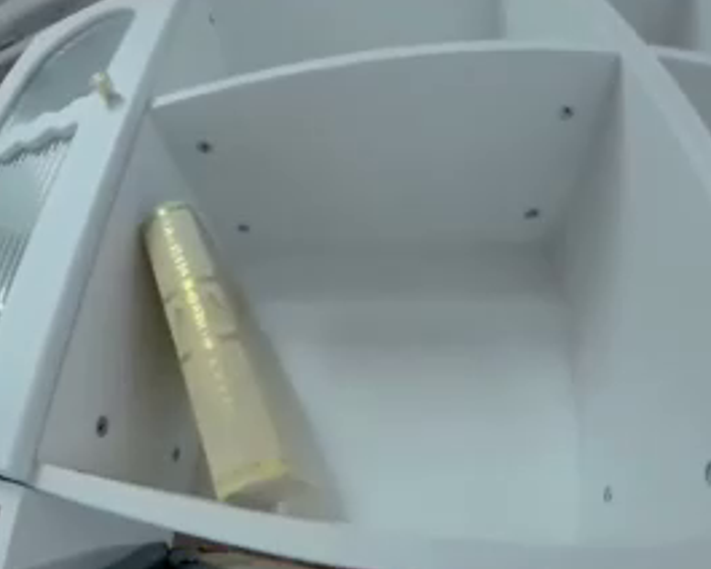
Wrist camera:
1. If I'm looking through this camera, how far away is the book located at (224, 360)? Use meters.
I'd say 0.228 m.
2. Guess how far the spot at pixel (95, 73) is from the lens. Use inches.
14.2 in.
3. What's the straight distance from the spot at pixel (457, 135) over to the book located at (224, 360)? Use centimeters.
Just about 28.3 cm.
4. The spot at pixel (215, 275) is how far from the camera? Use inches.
Approximately 10.7 in.
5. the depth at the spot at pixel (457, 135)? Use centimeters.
It's roughly 37.8 cm from the lens.
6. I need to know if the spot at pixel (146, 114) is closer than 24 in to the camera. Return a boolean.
true
